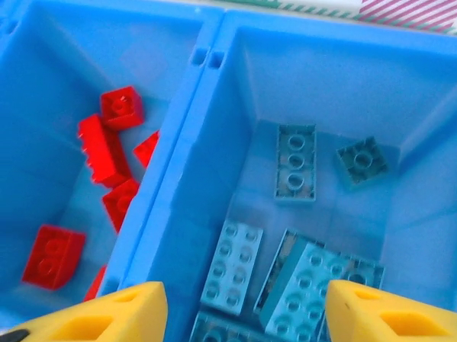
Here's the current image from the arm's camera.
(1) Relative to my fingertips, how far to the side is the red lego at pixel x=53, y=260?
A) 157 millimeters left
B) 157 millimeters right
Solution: A)
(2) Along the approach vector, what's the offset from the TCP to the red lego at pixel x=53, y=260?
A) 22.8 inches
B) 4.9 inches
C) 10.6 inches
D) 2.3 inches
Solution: B)
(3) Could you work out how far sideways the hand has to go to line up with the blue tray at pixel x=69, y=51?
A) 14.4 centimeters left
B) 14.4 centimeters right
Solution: A)
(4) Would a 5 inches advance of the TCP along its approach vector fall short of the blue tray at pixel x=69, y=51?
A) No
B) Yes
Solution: B)
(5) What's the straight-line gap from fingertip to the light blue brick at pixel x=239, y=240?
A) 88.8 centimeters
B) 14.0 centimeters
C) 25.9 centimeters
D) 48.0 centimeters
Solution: B)
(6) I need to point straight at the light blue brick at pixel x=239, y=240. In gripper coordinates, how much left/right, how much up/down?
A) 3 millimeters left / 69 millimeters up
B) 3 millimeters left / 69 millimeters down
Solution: B)
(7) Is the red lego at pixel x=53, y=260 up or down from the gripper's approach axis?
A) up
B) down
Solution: B)
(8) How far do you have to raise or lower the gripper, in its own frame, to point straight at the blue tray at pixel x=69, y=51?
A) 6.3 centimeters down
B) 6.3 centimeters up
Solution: B)
